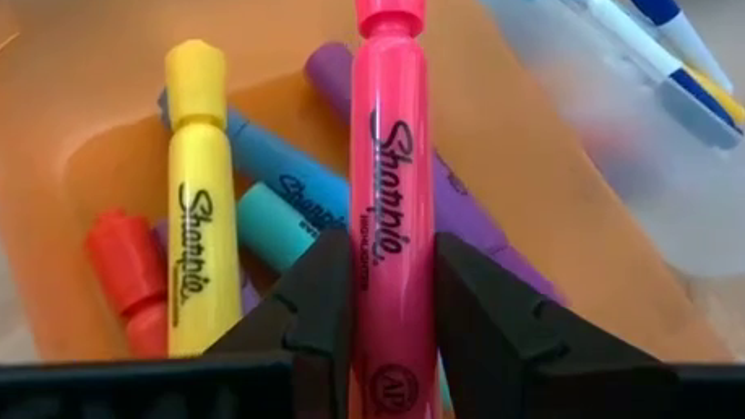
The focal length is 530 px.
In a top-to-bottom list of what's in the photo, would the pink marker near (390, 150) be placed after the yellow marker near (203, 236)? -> No.
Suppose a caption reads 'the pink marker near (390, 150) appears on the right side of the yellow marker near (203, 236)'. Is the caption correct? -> Yes.
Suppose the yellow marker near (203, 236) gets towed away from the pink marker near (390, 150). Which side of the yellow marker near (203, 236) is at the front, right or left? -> Left.
